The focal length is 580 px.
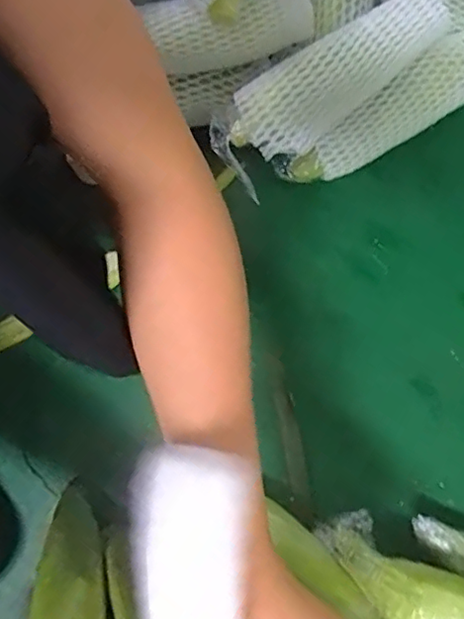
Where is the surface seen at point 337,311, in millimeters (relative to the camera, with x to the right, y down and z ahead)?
(104, -1, 557)

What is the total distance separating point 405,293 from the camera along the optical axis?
559mm

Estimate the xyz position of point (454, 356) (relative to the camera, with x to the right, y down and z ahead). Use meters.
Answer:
(0.213, 0.042, 0.545)

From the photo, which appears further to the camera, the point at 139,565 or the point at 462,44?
the point at 462,44

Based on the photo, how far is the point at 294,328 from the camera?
0.55 m

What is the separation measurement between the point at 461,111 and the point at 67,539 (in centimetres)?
52.7

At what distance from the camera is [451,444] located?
0.54 m

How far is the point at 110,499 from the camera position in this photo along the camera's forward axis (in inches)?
21.11

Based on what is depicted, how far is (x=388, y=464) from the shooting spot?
20.91 inches

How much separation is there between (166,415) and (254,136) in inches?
11.19

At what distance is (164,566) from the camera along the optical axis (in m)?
0.30

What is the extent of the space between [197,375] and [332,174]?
1.039 ft

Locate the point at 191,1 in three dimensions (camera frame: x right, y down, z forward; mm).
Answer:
(-36, -275, 488)

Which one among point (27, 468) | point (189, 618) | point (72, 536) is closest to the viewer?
point (189, 618)

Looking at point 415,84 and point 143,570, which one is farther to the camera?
point 415,84

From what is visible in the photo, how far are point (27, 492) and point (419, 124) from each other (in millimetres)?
491

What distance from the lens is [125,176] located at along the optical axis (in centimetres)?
28.8

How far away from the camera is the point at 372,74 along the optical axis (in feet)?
1.64

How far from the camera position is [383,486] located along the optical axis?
52.7cm

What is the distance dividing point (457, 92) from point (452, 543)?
41.0cm

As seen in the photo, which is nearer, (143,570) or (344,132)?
(143,570)

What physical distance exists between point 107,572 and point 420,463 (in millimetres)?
270

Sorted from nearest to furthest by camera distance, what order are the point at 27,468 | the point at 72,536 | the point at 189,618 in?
the point at 189,618 < the point at 72,536 < the point at 27,468
